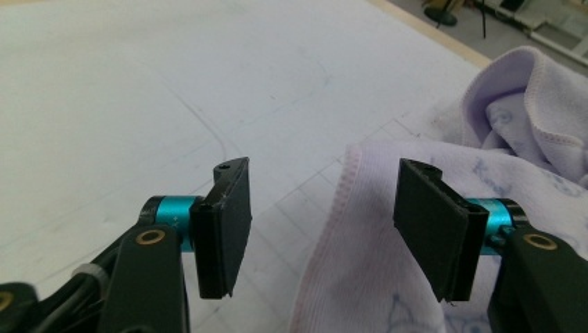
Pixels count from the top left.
Operator: Looking at this photo, is the surface at <61, 117> farther from the camera than the surface at <346, 110>? Answer yes or no.
Robot: No
Operator: Looking at this photo, is the surface at <36, 118> farther from the camera than the surface at <3, 212>? Answer yes or no.
Robot: Yes
Operator: Looking at this photo, is the surface at <380, 38> farther from the camera than the surface at <207, 278>? Answer yes or no.
Robot: Yes
Operator: depth from camera for the surface at <101, 142>
Robot: Approx. 173 millimeters
Operator: Any idea how far the surface at <207, 278> is from the surface at <101, 142>?
Robot: Approx. 144 millimeters
